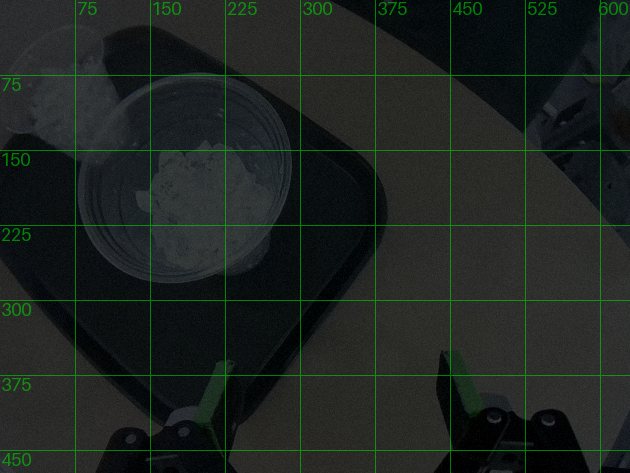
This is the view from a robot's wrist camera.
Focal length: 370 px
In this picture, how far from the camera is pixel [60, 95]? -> 21.2 cm.
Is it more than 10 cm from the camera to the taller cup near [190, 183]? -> Yep.
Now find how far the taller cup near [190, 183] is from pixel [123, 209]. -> 3.7 cm.
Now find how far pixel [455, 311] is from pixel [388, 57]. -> 25.4 cm.
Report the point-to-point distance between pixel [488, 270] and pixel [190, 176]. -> 25.4 cm.
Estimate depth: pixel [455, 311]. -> 28.4 cm.
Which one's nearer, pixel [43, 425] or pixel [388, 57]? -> Pixel [43, 425].
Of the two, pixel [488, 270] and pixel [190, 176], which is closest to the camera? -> Pixel [190, 176].
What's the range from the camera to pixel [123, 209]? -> 15.9 cm.
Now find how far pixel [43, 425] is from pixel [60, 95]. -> 28.2 cm.
